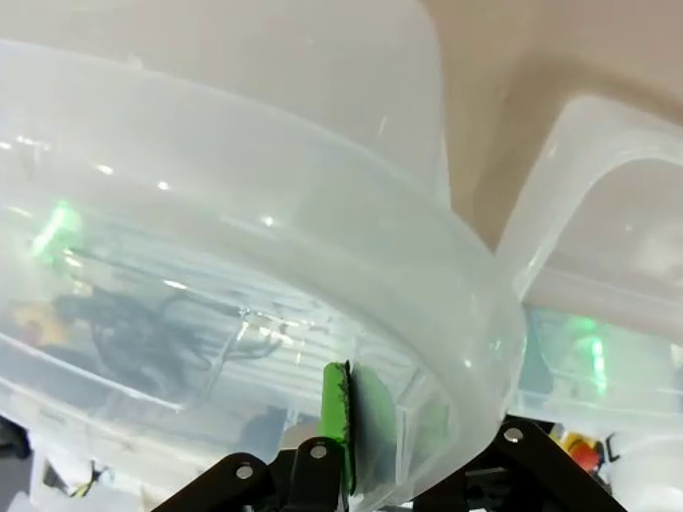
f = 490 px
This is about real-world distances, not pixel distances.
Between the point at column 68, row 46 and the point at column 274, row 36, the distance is 14.6 cm.
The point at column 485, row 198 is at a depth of 31.3 cm.
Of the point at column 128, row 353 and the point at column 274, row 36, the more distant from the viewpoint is the point at column 274, row 36.
